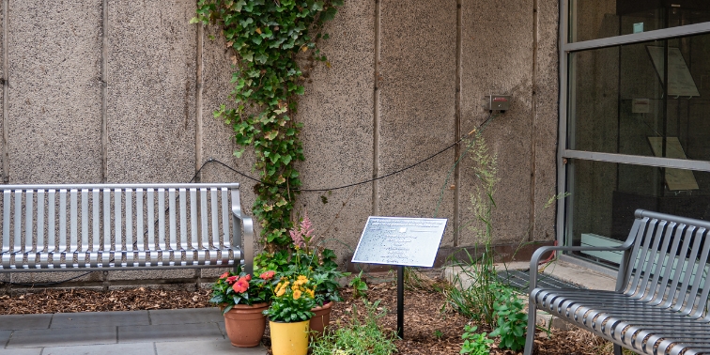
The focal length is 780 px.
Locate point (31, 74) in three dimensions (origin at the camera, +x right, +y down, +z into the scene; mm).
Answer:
(-2510, -798, 6036)

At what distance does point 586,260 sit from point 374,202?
6.40 feet

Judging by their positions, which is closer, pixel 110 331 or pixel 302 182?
pixel 110 331

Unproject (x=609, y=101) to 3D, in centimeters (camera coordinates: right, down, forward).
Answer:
(217, -64, 672)

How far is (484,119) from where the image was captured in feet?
23.5

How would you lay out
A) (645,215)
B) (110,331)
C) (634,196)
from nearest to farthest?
(645,215) < (110,331) < (634,196)

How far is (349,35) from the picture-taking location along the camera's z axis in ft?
22.1

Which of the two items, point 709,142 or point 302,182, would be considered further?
point 302,182

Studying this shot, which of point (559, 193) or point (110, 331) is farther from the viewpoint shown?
point (559, 193)

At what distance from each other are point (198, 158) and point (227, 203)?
53cm

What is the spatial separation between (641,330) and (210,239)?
3946 millimetres

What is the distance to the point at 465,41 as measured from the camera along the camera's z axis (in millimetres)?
7034

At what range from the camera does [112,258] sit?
529 cm

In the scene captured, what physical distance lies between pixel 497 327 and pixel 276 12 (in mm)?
3064

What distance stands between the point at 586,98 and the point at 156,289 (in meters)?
4.12

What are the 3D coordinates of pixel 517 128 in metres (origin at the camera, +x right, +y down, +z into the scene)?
(1.51, -0.46, 7.27)

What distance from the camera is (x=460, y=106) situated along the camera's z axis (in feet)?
23.2

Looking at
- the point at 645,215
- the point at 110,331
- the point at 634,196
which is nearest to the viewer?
the point at 645,215

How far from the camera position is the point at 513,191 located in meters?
7.29

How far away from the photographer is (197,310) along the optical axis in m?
6.02

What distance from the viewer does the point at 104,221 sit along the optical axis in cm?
577

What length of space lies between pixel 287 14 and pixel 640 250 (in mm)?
3433

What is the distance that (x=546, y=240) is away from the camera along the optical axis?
7423 mm
